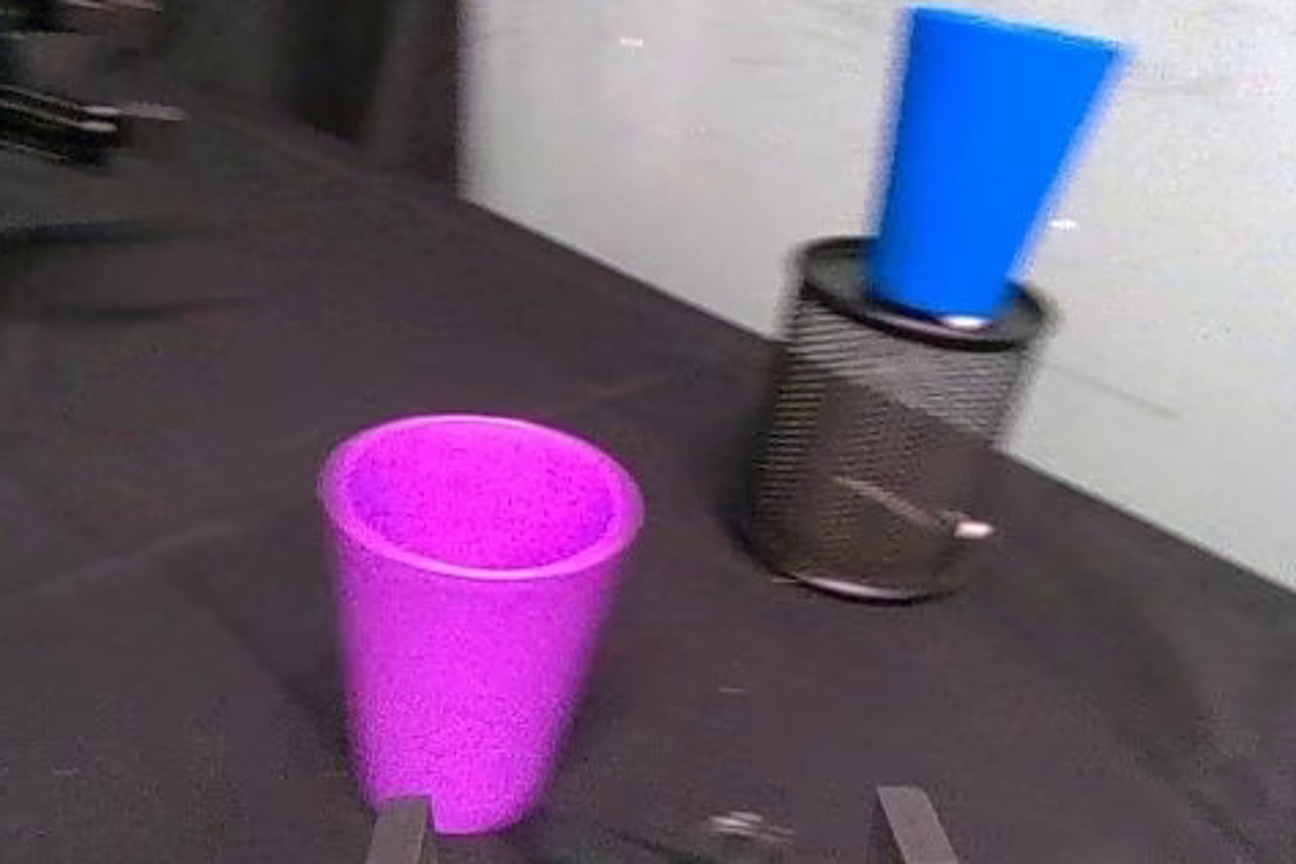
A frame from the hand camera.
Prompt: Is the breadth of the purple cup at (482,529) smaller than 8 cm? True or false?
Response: True.

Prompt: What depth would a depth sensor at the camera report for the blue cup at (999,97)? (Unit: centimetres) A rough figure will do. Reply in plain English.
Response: I'd say 29 cm.

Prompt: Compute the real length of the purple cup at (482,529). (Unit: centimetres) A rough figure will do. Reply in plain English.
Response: Best guess, 10 cm.

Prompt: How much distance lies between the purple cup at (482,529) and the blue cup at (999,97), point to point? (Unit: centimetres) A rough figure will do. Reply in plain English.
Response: Approximately 18 cm.

